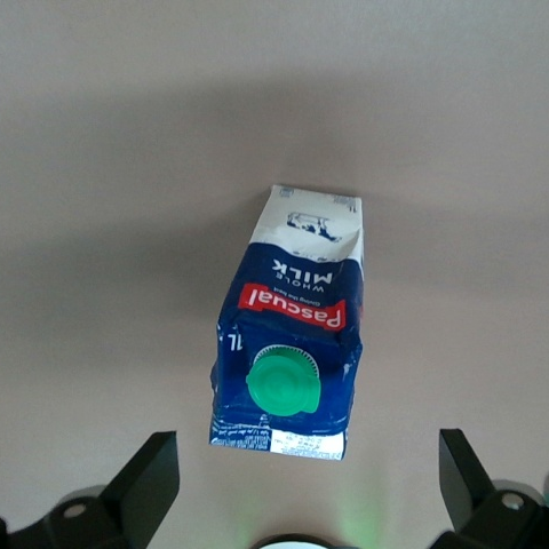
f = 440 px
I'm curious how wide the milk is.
2.7in
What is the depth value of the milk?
8.3in
